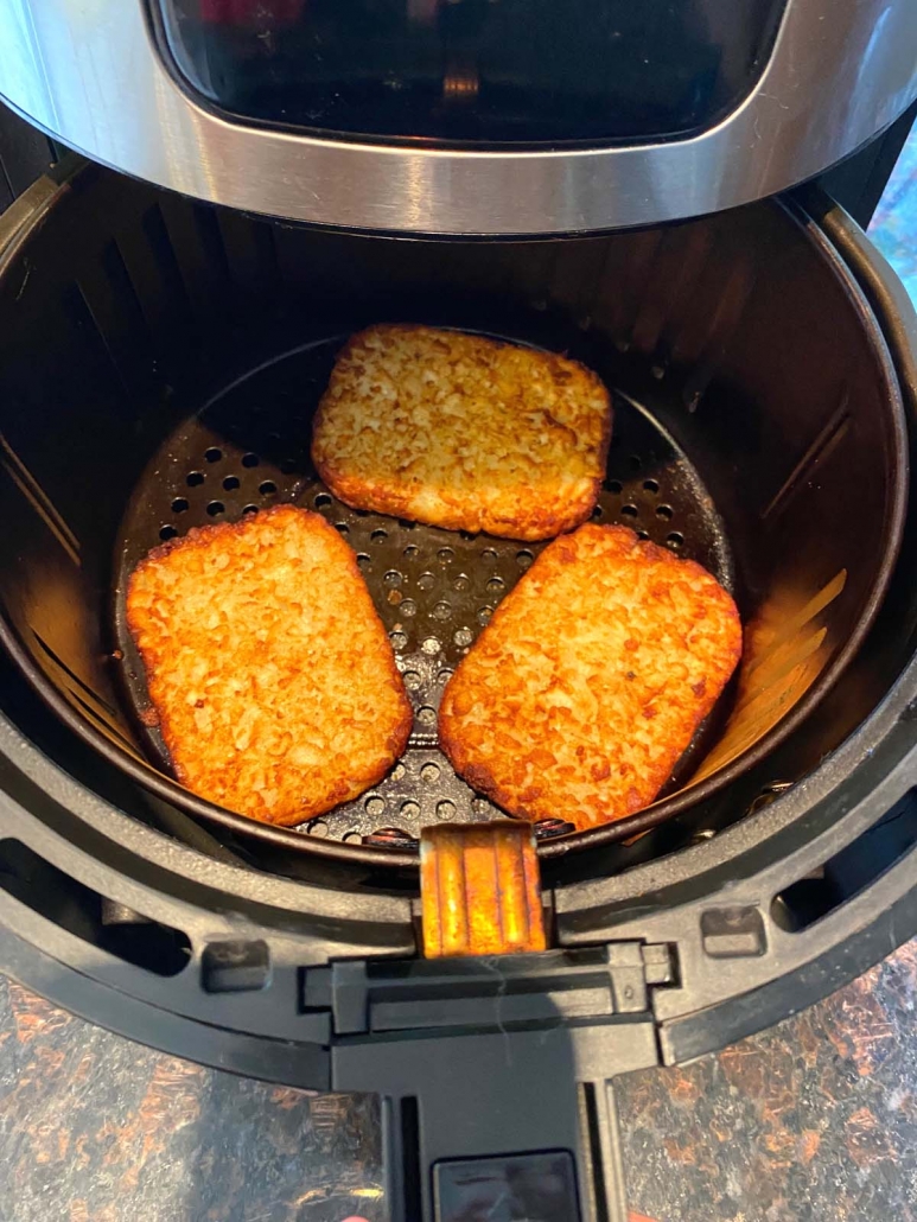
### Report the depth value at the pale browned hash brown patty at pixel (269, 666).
roughly 13.1 inches

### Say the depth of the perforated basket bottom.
roughly 14.2 inches

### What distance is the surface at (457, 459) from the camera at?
roughly 14.0 inches

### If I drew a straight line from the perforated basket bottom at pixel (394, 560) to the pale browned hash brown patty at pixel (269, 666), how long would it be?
roughly 2.2 inches

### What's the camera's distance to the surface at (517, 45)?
roughly 8.8 inches

